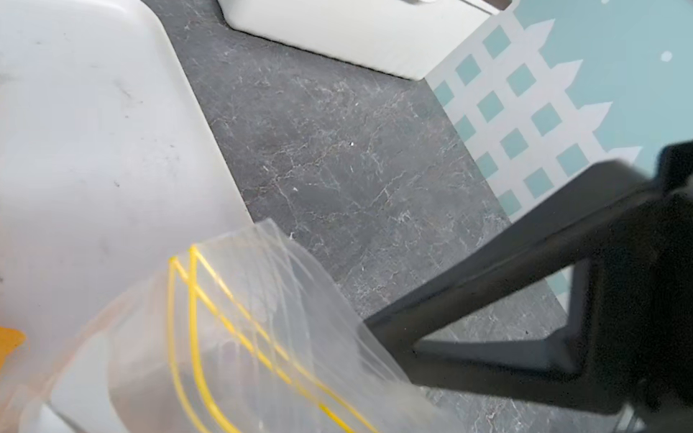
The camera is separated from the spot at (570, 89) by 0.63 metres.
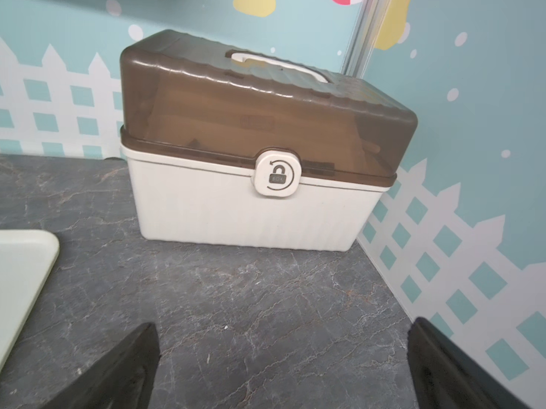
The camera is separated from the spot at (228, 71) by 0.25 metres.
